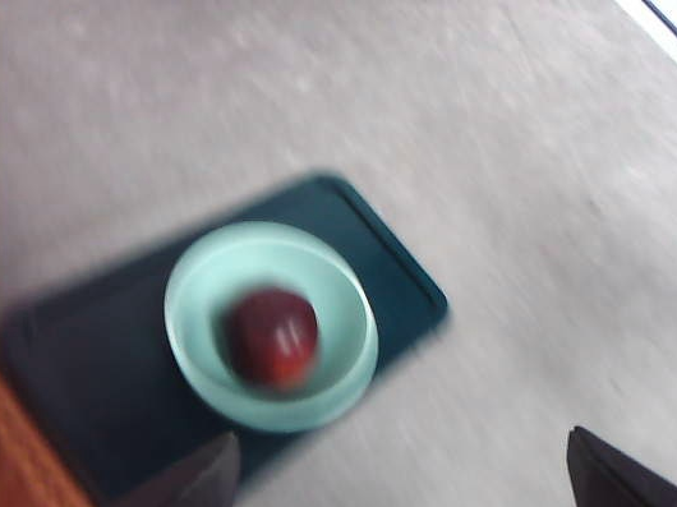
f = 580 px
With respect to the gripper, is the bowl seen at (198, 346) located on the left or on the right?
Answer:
left
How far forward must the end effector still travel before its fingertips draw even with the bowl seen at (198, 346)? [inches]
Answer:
8.9
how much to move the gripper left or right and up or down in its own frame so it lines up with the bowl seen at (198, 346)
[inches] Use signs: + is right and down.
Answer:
[-5.1, 3.1]
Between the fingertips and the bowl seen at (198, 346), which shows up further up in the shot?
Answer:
the bowl seen at (198, 346)
